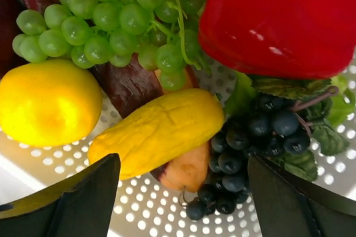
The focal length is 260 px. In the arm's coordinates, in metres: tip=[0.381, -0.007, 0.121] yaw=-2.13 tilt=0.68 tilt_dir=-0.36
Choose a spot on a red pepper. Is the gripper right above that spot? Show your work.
Red pepper: at (290, 18)
Where the gripper would land: (191, 143)
Offset right in the image ≈ 0.055 m
Offset up in the image ≈ 0.077 m
Image right, in the arm's axes = (cos(yaw), sin(yaw)) = (cos(-2.13), sin(-2.13)) = (-0.531, -0.848)
Image up, in the arm's axes = (-sin(yaw), cos(yaw)) = (0.848, -0.531)
Move = offset right * image right + offset up * image up = 0.055 * (-0.531, -0.848) + 0.077 * (0.848, -0.531) = (0.036, -0.088) m
New position = tip + move = (0.381, -0.007) + (0.036, -0.088) = (0.417, -0.095) m
Distance to move = sqrt(0.036^2 + (-0.088)^2) = 0.095 m
Lined up (within 0.02 m)? 0.095 >= 0.02, so no
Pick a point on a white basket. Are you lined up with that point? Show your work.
White basket: at (171, 224)
Where the gripper would land: (191, 143)
Offset right in the image ≈ -0.022 m
Offset up in the image ≈ -0.081 m
Image right, in the arm's axes = (cos(yaw), sin(yaw)) = (cos(-2.13), sin(-2.13)) = (-0.531, -0.848)
Image up, in the arm's axes = (-sin(yaw), cos(yaw)) = (0.848, -0.531)
Move = offset right * image right + offset up * image up = -0.022 * (-0.531, -0.848) + (-0.081) * (0.848, -0.531) = (-0.057, 0.062) m
New position = tip + move = (0.381, -0.007) + (-0.057, 0.062) = (0.324, 0.055) m
Distance to move = sqrt((-0.057)^2 + 0.062^2) = 0.084 m
Lined up (within 0.02 m)? 0.084 >= 0.02, so no
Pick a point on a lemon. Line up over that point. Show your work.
Lemon: at (47, 100)
Where the gripper would land: (191, 143)
Offset right in the image ≈ -0.101 m
Offset up in the image ≈ 0.031 m
Image right, in the arm's axes = (cos(yaw), sin(yaw)) = (cos(-2.13), sin(-2.13)) = (-0.531, -0.848)
Image up, in the arm's axes = (-sin(yaw), cos(yaw)) = (0.848, -0.531)
Move = offset right * image right + offset up * image up = -0.101 * (-0.531, -0.848) + 0.031 * (0.848, -0.531) = (0.080, 0.069) m
New position = tip + move = (0.381, -0.007) + (0.080, 0.069) = (0.461, 0.062) m
Distance to move = sqrt(0.080^2 + 0.069^2) = 0.106 m
Lined up already (within 0.02 m)? 0.106 >= 0.02, so no
